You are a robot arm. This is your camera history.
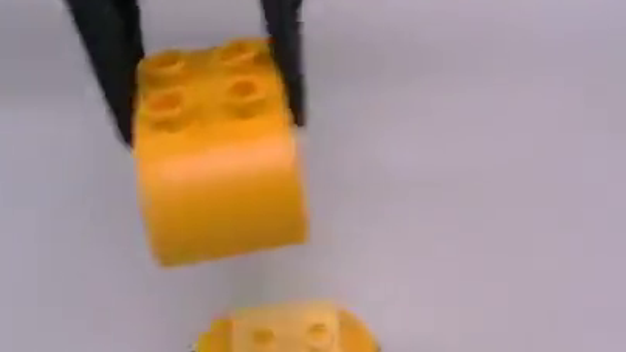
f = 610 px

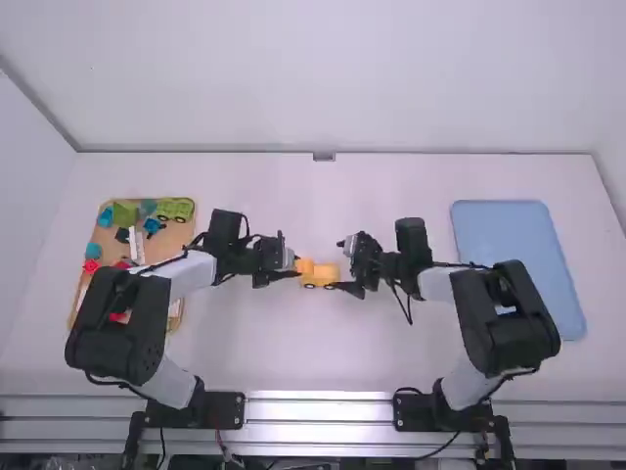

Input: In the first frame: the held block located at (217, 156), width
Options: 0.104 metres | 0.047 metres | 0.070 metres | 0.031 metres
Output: 0.031 metres
